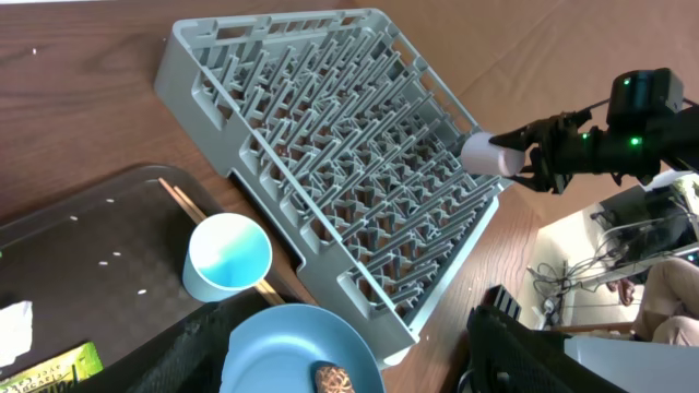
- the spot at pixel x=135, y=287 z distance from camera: 34.4 cm.
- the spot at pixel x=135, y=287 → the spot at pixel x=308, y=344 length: 19.1 cm.
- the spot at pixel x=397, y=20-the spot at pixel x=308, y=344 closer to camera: The spot at pixel x=308, y=344.
